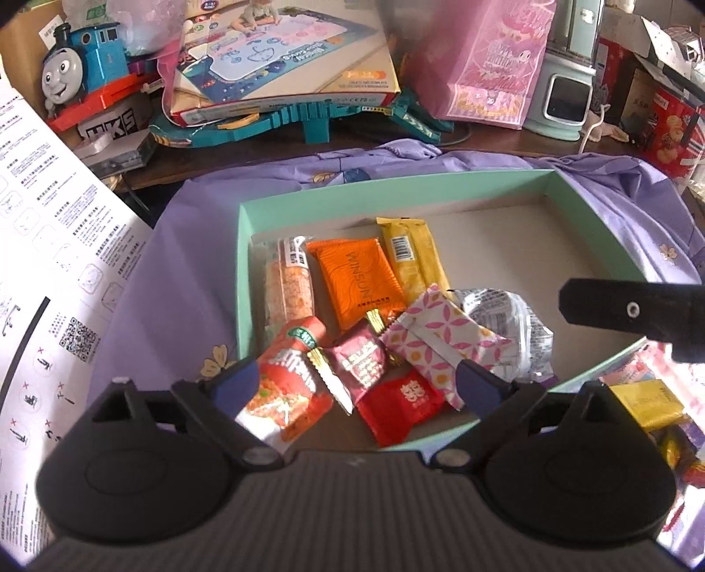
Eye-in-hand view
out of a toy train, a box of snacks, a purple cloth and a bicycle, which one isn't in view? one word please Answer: bicycle
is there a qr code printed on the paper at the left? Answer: yes, there's a qr code on the white sheet.
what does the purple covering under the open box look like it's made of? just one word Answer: fabric
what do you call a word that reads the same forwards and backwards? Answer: a palindrome
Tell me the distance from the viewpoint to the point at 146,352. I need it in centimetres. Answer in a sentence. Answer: Along the camera's viewing axis, the point at 146,352 is 25.2 cm out.
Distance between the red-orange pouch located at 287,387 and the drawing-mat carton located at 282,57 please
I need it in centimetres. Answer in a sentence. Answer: The red-orange pouch located at 287,387 and the drawing-mat carton located at 282,57 are 42.2 cm apart.
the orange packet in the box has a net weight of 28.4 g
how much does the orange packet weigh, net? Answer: 28.4 g
